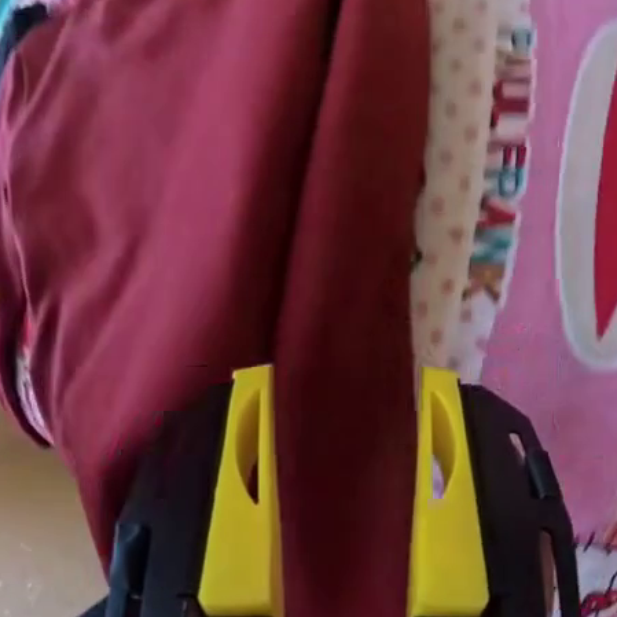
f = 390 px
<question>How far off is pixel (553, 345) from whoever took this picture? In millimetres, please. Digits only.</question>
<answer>169</answer>
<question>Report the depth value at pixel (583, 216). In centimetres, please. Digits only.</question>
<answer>16.0</answer>
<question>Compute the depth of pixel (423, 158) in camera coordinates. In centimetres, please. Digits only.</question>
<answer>19.1</answer>
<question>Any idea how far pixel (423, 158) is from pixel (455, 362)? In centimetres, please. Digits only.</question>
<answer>10.8</answer>
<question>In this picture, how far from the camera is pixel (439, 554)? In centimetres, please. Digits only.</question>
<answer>5.8</answer>
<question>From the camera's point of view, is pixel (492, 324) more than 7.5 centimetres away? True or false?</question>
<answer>True</answer>
